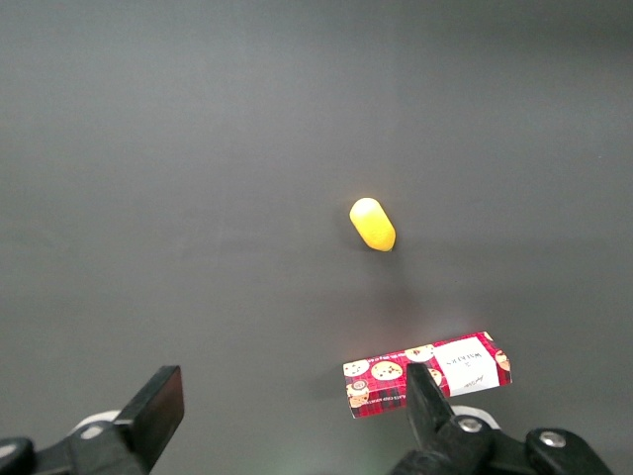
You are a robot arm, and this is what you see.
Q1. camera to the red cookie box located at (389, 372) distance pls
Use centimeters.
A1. It's 60.0 centimeters away.

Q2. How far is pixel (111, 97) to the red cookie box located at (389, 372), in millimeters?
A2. Best guess: 578 millimeters.

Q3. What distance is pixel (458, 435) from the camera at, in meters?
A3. The camera is 0.092 meters from pixel (458, 435).

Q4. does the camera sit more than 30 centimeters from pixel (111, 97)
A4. Yes

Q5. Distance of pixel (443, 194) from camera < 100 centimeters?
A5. Yes

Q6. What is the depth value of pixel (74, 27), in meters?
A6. Depth: 0.518 meters.

